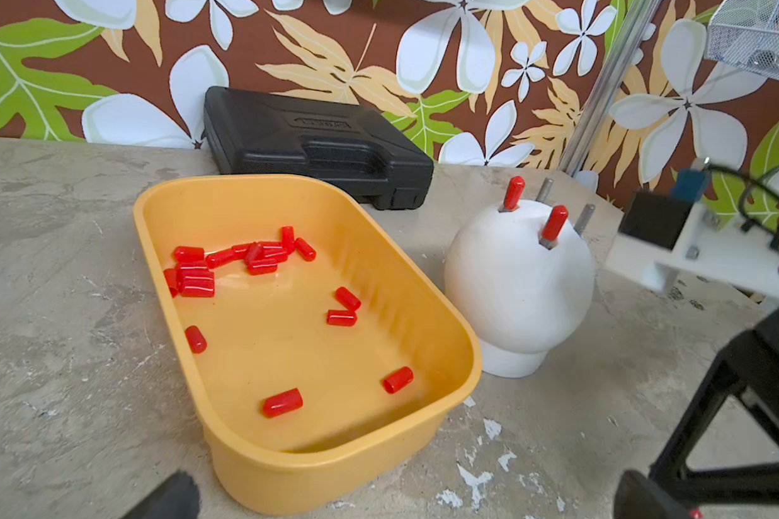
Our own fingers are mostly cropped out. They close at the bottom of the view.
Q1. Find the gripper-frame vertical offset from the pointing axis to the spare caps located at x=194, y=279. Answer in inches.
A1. Down 2.7 in.

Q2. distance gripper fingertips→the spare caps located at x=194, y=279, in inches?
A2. 10.8 in.

